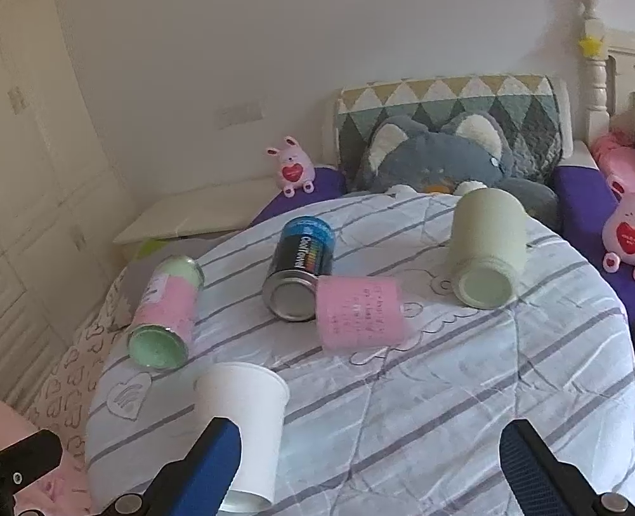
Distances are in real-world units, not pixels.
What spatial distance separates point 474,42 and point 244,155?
3.318 feet

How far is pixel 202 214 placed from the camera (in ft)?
4.992

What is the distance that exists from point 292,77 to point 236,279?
43.43 inches

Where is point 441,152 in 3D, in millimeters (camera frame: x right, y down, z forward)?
(302, -275, 929)

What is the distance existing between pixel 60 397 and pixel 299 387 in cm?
125.0

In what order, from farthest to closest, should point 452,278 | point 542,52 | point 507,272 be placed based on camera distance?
point 542,52
point 452,278
point 507,272

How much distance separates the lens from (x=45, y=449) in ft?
0.423

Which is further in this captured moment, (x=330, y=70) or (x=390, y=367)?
(x=330, y=70)

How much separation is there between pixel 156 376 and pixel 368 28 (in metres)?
1.204

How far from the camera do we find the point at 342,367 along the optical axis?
12.30 inches

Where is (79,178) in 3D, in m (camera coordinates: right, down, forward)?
(-1.275, -0.473, 1.792)

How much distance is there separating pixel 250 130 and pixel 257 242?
44.53 inches

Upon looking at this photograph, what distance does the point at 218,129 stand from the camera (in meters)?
1.598

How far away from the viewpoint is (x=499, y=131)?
916mm

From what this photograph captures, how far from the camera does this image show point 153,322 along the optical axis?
0.348 meters

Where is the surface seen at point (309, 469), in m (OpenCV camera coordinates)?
(-0.009, 0.141, 0.237)

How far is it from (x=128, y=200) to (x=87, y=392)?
1.304 meters

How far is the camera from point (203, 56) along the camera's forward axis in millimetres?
1411

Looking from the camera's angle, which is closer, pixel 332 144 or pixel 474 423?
pixel 474 423

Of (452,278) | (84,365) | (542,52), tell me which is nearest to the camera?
(452,278)

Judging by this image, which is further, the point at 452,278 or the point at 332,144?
the point at 332,144

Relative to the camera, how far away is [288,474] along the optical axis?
0.238 meters

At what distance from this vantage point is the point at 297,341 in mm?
357
